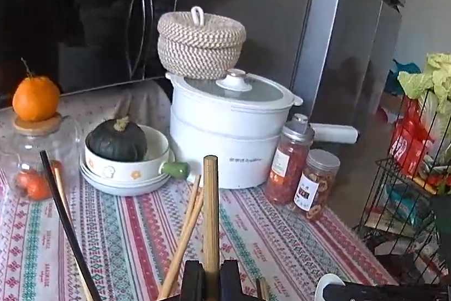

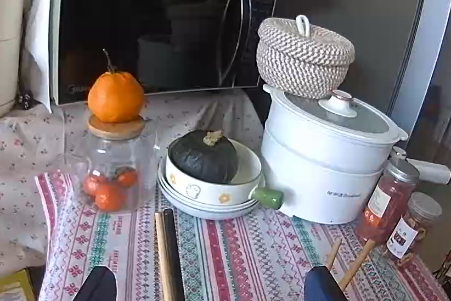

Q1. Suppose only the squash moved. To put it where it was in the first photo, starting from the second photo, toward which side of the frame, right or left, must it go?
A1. Left.

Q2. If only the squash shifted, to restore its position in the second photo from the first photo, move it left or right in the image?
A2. Right.

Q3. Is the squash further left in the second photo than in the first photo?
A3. No.

